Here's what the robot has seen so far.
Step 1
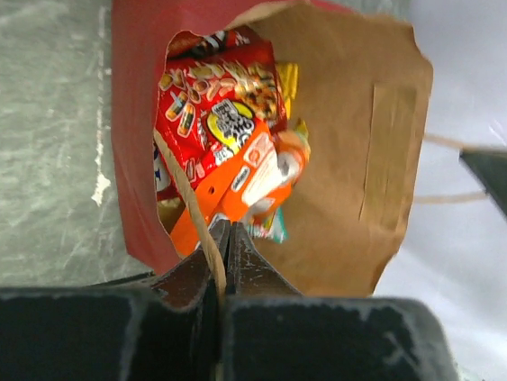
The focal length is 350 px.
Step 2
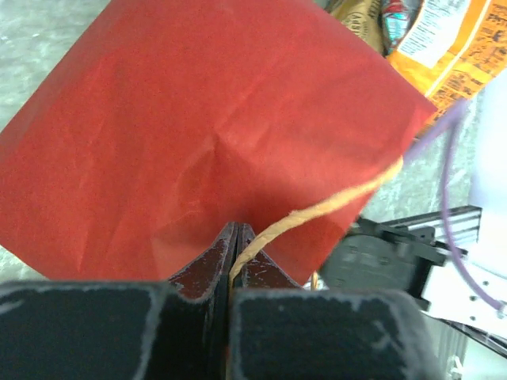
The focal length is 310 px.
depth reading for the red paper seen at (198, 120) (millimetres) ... 149
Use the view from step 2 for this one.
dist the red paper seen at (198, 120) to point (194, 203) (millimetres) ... 41
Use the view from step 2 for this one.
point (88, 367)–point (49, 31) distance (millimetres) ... 387
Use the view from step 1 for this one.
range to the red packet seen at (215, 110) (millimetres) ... 279
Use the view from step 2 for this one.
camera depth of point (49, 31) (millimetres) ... 313
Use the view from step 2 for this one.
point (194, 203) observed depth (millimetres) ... 155
